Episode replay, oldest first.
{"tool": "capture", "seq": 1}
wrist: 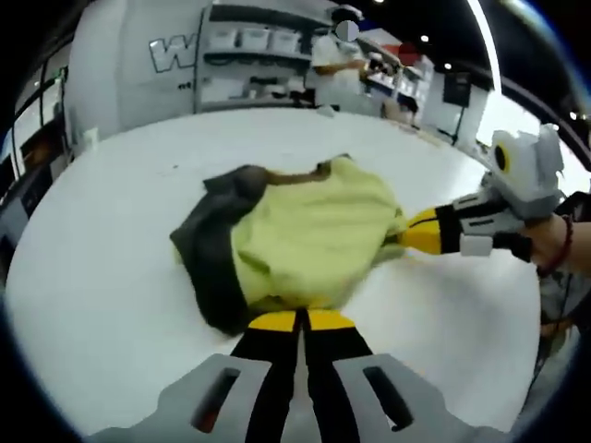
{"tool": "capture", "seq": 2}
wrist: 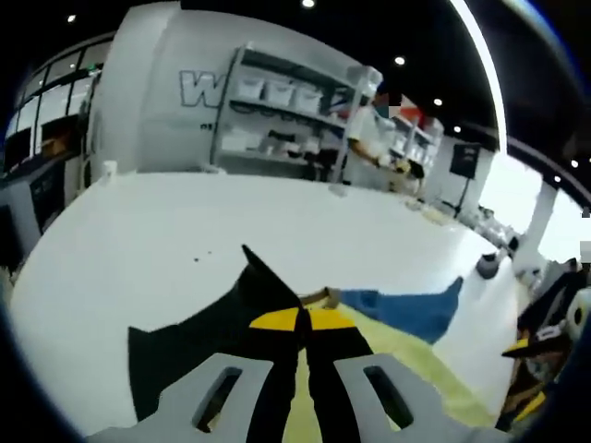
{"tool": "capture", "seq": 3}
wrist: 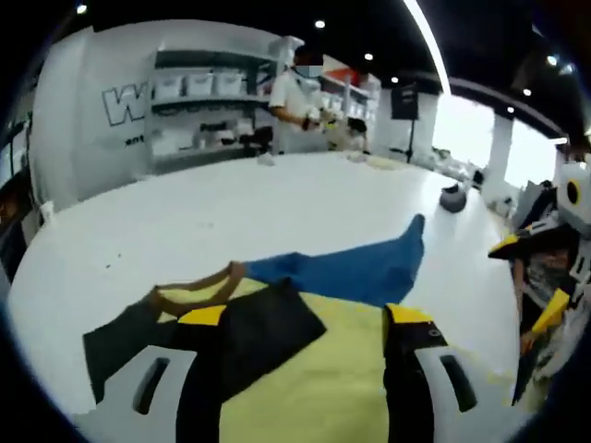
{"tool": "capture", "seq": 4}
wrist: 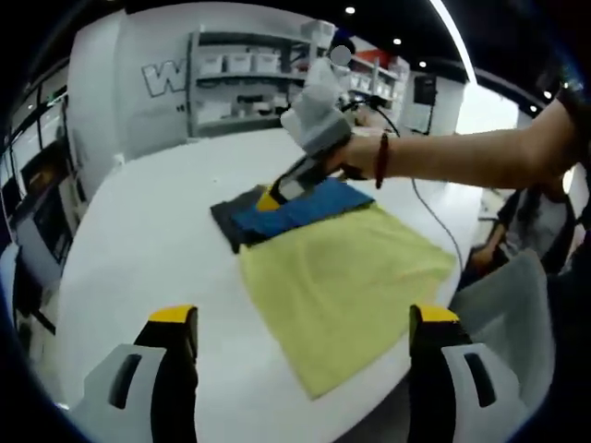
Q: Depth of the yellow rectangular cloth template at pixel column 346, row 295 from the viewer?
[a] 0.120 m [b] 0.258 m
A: b
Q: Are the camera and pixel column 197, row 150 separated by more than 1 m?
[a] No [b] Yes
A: a
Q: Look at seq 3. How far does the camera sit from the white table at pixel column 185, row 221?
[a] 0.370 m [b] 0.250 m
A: a
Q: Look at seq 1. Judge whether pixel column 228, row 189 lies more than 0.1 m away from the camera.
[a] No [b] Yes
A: b
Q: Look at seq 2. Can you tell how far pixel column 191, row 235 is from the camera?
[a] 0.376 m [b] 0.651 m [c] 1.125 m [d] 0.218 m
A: a
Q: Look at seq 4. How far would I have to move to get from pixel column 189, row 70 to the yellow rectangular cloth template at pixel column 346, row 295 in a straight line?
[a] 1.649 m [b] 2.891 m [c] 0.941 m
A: b
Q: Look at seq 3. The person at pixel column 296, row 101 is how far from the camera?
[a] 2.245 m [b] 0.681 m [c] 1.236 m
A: c
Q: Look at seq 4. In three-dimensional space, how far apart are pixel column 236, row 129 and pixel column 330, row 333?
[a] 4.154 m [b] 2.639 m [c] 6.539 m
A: b
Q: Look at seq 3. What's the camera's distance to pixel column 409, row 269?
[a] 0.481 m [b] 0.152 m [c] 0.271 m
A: c
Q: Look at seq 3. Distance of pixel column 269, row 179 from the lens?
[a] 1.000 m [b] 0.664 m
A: b
